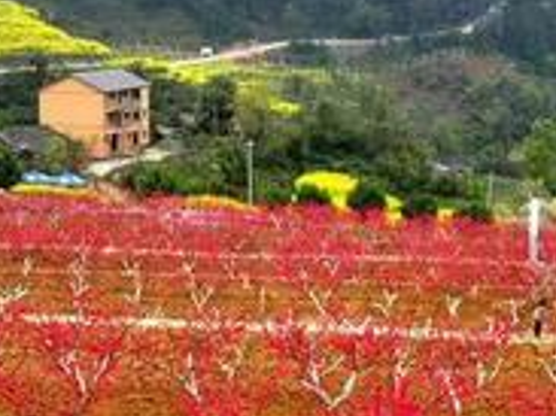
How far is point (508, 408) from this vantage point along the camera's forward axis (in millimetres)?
19320

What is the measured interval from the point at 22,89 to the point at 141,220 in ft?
123

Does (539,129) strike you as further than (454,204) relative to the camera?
Yes

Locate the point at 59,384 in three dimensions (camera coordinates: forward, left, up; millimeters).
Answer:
(20085, 3508, -2837)

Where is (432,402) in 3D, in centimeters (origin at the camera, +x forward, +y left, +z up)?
(1947, -244, -306)

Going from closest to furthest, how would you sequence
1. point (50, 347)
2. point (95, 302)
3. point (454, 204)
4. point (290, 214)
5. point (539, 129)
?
1. point (50, 347)
2. point (95, 302)
3. point (290, 214)
4. point (454, 204)
5. point (539, 129)

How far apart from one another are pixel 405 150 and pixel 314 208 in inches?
759

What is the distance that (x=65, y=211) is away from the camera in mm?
40517

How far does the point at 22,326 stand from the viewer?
73.9ft

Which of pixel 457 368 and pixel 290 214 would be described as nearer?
pixel 457 368

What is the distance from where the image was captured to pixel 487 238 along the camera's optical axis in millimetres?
35674

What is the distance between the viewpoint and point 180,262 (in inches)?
1299

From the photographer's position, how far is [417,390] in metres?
20.0

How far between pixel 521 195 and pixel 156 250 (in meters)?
38.4

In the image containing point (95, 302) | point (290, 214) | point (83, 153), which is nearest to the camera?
point (95, 302)

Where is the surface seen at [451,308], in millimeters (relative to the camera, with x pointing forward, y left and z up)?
(26717, -3730, -2162)

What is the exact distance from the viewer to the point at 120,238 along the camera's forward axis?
1413 inches

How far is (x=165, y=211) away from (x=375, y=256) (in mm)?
11157

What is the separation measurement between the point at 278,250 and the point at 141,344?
1111cm

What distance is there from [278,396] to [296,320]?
5348mm

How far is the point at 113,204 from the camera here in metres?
43.2

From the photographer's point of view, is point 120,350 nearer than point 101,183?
Yes

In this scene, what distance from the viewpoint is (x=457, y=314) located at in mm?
27607
